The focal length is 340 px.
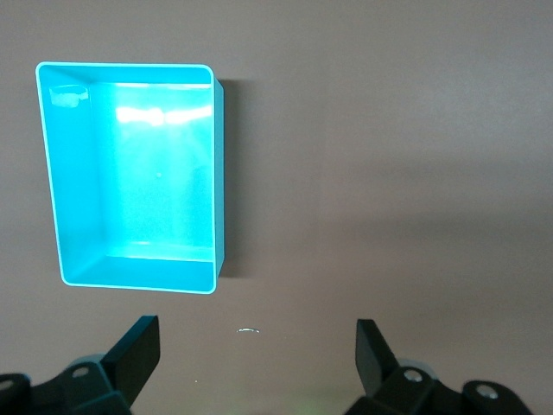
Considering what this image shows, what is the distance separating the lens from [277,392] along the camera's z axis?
2.131 feet

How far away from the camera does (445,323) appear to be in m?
0.60

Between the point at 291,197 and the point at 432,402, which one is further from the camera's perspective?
the point at 291,197

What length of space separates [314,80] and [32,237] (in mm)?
568

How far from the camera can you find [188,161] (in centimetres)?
55.8

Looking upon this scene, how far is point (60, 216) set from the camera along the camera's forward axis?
0.49 metres

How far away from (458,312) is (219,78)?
572 mm

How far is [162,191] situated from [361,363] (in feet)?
1.64

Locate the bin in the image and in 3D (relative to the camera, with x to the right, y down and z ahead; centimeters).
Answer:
[73, 199], at (-32.0, -1.9, 51.8)

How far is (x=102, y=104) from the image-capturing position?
54.4 centimetres

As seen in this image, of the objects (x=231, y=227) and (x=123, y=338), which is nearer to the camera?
(x=123, y=338)

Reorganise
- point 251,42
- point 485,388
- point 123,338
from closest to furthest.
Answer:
1. point 485,388
2. point 123,338
3. point 251,42

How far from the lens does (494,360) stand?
1.998ft

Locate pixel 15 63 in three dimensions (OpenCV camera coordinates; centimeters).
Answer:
(-42.6, -23.8, 53.6)

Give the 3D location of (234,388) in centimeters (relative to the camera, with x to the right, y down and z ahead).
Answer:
(-8.8, 34.8, 65.3)

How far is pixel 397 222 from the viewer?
56.1 cm

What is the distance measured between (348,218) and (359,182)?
0.06 m

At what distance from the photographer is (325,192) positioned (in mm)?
556
